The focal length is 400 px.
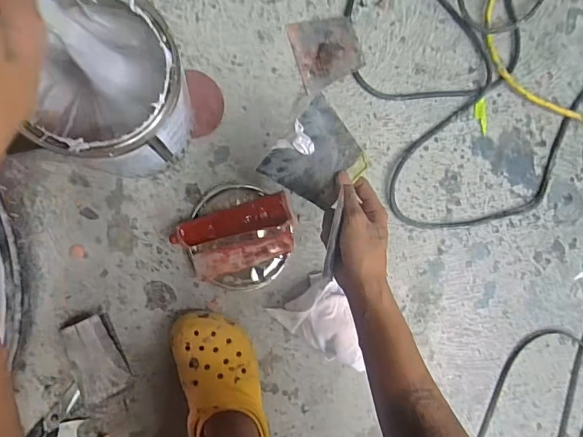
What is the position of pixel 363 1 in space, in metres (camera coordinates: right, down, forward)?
(0.107, -0.324, 0.609)

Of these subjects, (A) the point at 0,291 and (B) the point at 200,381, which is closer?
(A) the point at 0,291

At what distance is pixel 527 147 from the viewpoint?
653mm

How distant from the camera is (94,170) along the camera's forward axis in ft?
1.822

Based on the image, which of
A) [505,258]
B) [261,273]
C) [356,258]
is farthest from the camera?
[505,258]

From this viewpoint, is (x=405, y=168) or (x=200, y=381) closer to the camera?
(x=200, y=381)

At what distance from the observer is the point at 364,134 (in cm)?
62.0

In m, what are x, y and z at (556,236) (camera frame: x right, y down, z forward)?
(0.440, 0.031, 0.668)

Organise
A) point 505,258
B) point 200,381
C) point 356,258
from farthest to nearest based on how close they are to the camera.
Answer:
point 505,258, point 200,381, point 356,258

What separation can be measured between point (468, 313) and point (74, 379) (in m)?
0.603

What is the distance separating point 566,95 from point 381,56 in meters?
0.315

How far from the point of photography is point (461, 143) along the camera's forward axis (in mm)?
640

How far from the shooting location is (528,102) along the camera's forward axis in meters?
0.648

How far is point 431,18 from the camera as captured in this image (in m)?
0.626

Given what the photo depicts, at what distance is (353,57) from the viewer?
599mm

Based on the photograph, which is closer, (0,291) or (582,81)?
(0,291)

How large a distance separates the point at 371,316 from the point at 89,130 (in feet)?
1.185

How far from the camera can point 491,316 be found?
2.157ft

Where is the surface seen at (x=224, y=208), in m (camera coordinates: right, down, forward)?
(-0.095, -0.014, 0.573)

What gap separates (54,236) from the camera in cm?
54.5

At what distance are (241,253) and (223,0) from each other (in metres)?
0.362

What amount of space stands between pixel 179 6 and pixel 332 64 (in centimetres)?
23.1

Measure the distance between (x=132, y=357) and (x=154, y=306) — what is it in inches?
3.10
